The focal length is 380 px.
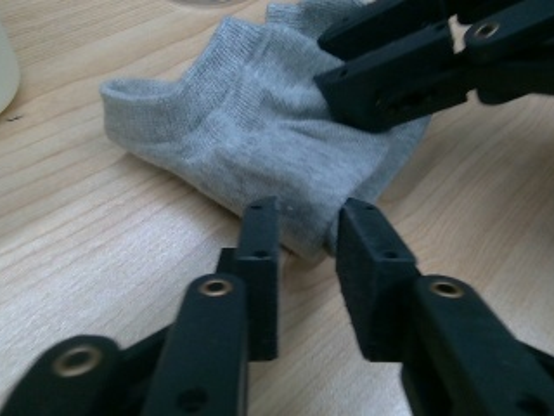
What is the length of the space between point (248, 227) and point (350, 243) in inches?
0.91

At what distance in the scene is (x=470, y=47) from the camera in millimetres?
93

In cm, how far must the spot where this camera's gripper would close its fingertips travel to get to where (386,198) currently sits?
4.5

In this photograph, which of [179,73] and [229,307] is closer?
[229,307]

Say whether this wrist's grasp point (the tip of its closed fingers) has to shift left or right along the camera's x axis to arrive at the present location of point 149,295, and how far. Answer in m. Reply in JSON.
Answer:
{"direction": "left", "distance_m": 0.045}

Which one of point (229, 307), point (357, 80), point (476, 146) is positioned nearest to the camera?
point (229, 307)

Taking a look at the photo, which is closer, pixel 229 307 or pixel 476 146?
pixel 229 307

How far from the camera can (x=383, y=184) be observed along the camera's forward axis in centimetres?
11.3

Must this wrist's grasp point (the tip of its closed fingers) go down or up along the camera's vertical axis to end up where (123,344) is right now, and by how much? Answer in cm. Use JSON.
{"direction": "down", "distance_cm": 3.0}

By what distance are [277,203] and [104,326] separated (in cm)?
5.9

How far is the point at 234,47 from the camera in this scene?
110 mm

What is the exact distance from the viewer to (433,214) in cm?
14.2

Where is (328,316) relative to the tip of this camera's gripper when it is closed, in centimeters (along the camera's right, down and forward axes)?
(0.8, 2.6, 0.2)

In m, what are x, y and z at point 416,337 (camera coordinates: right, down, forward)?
(0.025, 0.023, 0.067)

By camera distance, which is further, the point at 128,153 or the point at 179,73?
the point at 179,73

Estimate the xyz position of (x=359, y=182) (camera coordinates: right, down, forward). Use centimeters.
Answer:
(2.1, -0.7, 9.8)

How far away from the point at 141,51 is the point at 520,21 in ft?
0.448

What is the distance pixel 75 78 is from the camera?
14.5 centimetres

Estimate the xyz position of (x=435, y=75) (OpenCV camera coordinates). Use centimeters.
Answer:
(3.8, -3.2, 9.0)

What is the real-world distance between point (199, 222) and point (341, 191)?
5.2cm

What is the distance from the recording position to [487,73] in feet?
0.312

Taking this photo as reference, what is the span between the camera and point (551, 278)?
0.137 meters

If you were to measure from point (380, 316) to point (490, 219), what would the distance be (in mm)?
98

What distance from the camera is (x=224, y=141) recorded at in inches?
4.07

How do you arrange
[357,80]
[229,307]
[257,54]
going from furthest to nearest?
[257,54] > [357,80] > [229,307]

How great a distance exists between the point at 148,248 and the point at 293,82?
0.228 feet

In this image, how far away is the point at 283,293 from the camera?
11.7cm
